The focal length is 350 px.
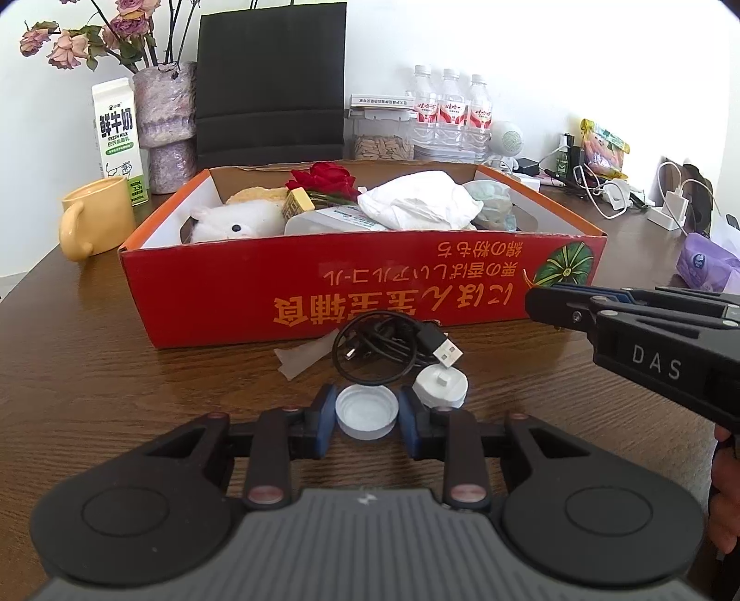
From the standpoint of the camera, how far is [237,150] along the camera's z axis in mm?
514

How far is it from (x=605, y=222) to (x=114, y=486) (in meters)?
0.694

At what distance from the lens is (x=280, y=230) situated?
25.7 cm

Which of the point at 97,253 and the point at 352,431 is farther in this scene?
the point at 97,253

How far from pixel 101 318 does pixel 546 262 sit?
34.2cm

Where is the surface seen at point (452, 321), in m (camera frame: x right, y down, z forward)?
(0.056, 0.008, 0.226)

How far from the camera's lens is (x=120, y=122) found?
39.1 cm

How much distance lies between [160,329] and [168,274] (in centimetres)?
4.3

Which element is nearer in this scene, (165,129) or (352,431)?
(352,431)

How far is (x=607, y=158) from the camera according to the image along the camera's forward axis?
70.3 centimetres

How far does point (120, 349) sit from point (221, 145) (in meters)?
0.443

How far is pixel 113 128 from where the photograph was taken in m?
0.385

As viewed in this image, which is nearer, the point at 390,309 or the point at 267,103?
the point at 390,309

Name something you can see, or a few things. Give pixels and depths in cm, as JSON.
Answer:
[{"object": "white cap", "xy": [366, 412], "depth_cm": 14.7}]

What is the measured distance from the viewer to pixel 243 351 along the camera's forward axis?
201 mm

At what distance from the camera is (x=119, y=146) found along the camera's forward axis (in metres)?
0.409

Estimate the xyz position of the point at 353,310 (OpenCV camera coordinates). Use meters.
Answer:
(-0.009, 0.001, 0.204)

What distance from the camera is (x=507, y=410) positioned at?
17.2 cm
